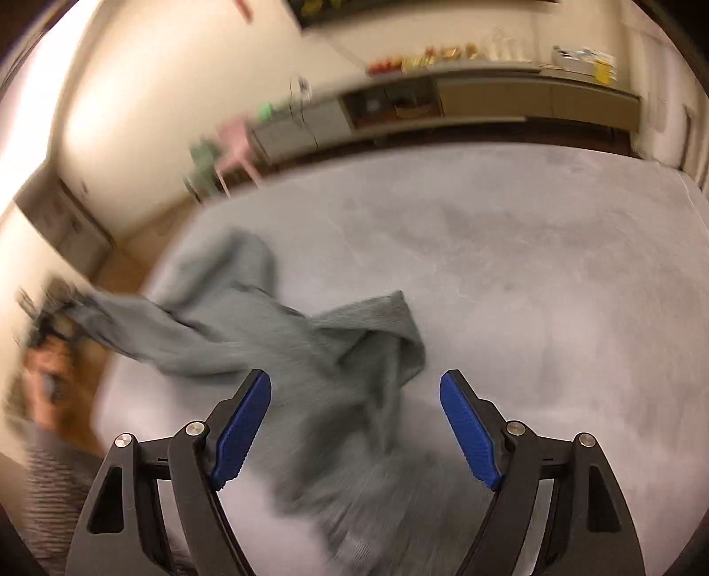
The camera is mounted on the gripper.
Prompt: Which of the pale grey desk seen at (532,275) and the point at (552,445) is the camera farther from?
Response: Probably the pale grey desk seen at (532,275).

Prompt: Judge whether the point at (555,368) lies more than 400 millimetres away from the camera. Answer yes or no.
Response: No.

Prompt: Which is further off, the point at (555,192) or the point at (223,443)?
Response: The point at (555,192).

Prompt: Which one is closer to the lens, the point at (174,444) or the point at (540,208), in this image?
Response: The point at (174,444) is in front.

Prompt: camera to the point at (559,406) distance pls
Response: 188 millimetres, roughly.

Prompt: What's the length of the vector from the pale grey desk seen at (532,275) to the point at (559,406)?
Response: Approximately 153 millimetres.

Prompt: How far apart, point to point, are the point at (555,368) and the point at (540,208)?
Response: 235 millimetres or so.

